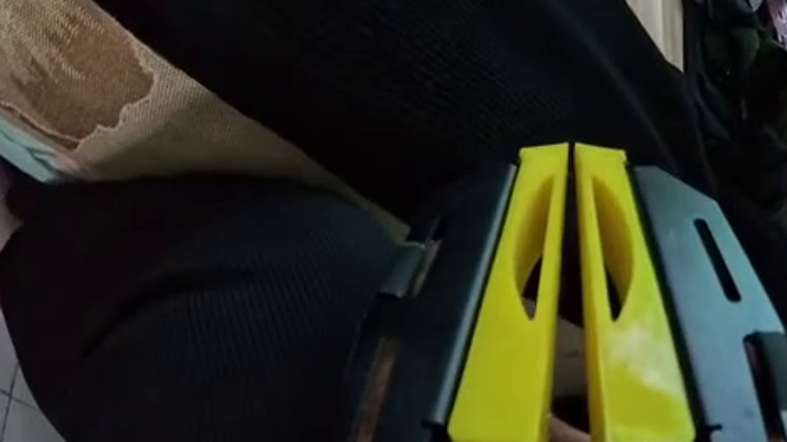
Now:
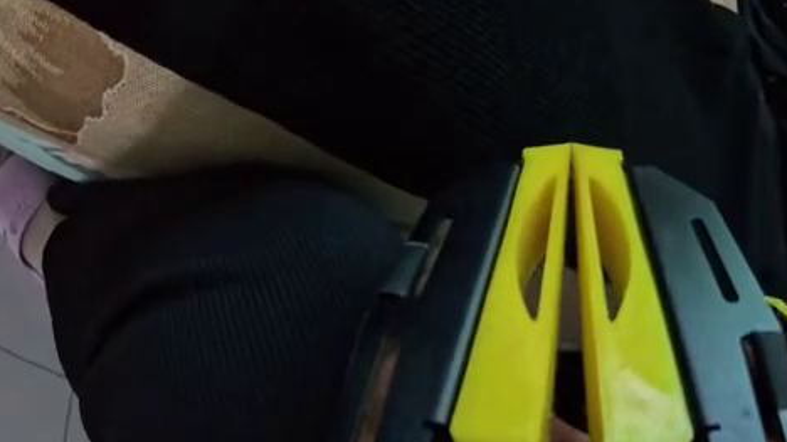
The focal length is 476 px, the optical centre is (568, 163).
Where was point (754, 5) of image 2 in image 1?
[699, 72]
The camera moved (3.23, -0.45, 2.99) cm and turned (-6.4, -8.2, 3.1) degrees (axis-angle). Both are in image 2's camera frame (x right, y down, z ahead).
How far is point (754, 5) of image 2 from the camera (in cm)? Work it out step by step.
Match in image 1: (699, 72)
Lens distortion: too large to triangulate
Estimated depth ≈ 90.9 cm
